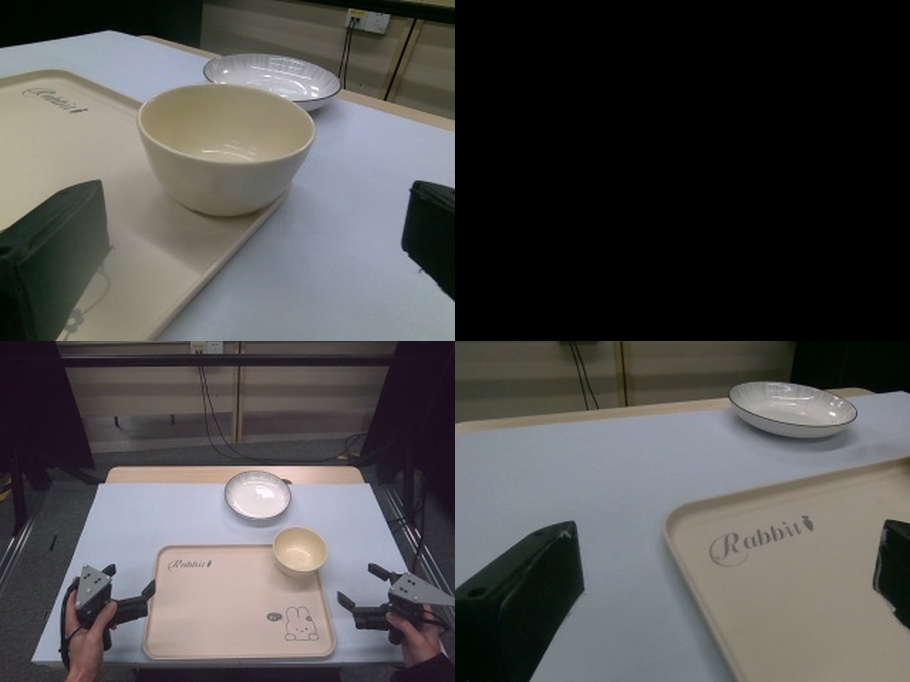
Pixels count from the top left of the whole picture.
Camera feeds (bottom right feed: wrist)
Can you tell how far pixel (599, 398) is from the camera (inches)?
~58.3 inches
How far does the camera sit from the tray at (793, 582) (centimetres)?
~21.6 centimetres
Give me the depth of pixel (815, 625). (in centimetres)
~18.9 centimetres
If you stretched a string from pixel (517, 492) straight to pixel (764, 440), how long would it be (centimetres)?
~29.0 centimetres
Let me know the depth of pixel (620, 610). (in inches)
~7.9 inches
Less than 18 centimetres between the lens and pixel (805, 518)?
No
